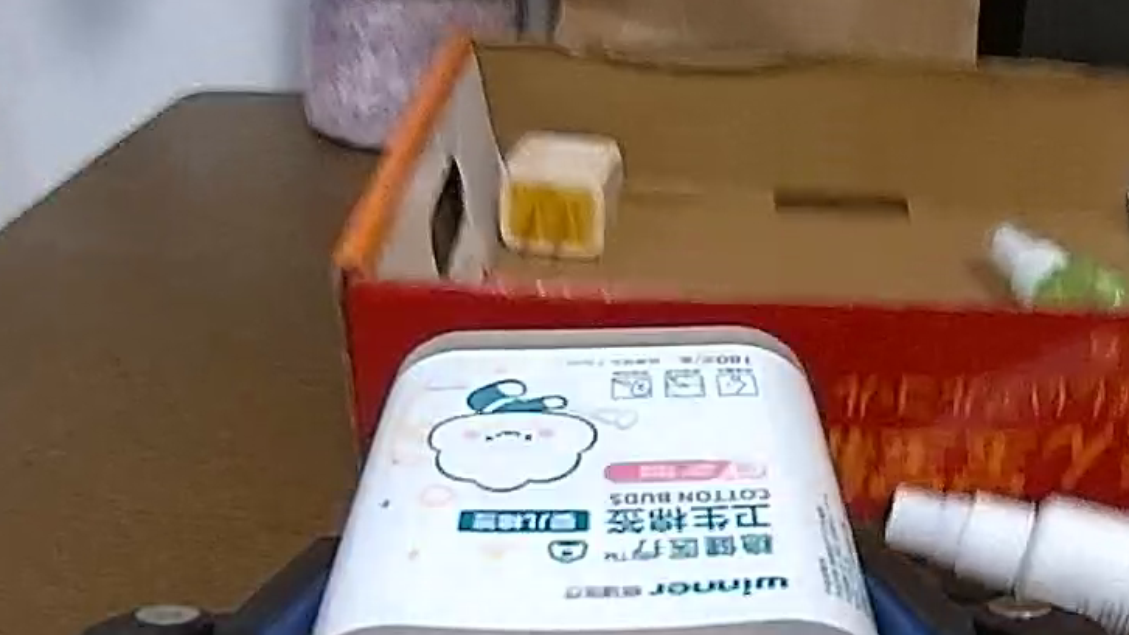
[request] Sweeping your gaze from the left side of the picture, which of the white spray bottle located at x=1087, y=558 or the small yellow cube located at x=559, y=193 would you notice earlier?
[reply] The small yellow cube.
[request] Rotate this image 180 degrees: would the white spray bottle located at x=1087, y=558 then appear lower than the small yellow cube located at x=559, y=193?
[reply] No.
[request] Suppose the image were accidentally flipped horizontally. Would the green-and-white bottle located at x=1049, y=263 then show up to the left or right of the small yellow cube located at x=559, y=193?
[reply] Left.
[request] Comparing closeness to the camera, which of these claims is accurate: the white spray bottle located at x=1087, y=558 is nearer or the small yellow cube located at x=559, y=193 is nearer?
[reply] The white spray bottle is nearer.
